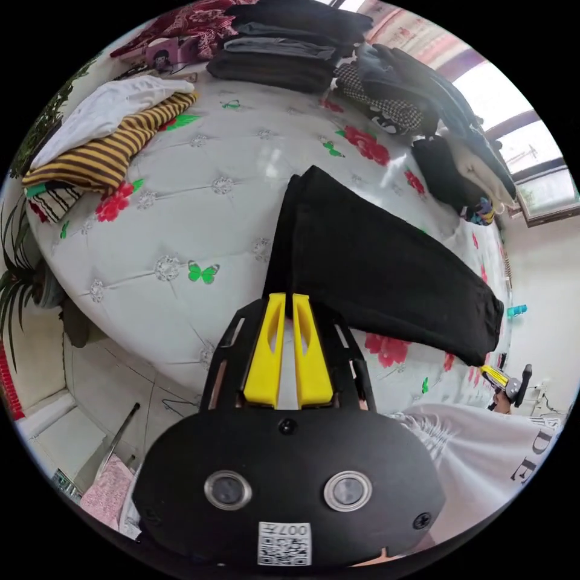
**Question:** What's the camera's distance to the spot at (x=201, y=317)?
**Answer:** 17.4 cm

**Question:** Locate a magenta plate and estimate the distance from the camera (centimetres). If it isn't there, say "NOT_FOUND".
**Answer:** NOT_FOUND

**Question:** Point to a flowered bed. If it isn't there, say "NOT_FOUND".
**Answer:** (x=181, y=229)

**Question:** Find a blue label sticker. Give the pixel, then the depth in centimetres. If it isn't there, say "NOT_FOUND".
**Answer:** NOT_FOUND

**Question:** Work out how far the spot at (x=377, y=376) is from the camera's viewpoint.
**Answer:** 23.0 cm

